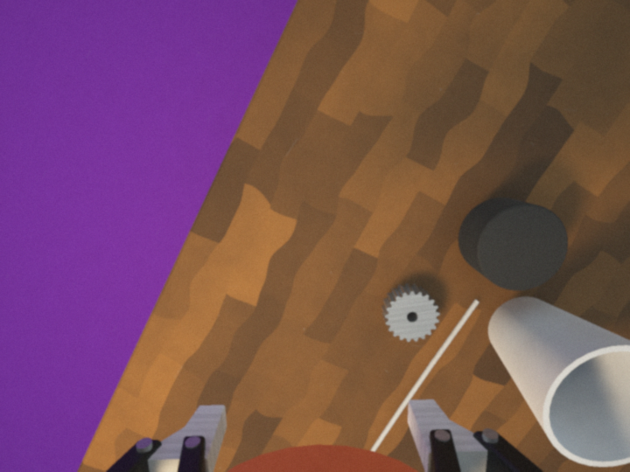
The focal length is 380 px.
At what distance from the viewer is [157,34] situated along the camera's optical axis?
0.919 metres

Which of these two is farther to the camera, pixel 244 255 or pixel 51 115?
pixel 51 115

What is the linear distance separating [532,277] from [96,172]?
1056 mm

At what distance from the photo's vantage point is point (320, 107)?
23.9cm

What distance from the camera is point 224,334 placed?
274 mm

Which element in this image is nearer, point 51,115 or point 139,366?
point 139,366

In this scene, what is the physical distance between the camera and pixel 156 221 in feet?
3.345

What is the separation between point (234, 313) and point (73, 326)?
41.59 inches

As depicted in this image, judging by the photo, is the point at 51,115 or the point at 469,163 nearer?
the point at 469,163

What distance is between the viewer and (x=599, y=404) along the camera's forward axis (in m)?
0.218

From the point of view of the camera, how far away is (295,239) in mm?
258

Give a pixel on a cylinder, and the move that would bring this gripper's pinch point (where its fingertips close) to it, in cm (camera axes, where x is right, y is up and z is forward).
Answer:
(513, 242), offset (11.4, 6.2, 8.0)

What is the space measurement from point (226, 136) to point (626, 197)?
0.869 meters

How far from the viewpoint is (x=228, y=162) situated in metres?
0.248

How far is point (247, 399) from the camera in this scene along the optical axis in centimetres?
28.5

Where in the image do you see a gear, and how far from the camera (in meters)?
(405, 304), 0.249 meters

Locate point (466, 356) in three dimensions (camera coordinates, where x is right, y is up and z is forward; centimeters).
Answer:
(11.0, -8.7, 27.4)

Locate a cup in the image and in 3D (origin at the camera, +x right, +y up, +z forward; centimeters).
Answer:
(584, 394), at (16.1, -9.5, 22.7)

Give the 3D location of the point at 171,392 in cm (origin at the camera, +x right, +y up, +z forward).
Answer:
(-10.7, -11.7, 28.5)

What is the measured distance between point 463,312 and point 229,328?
0.545 feet
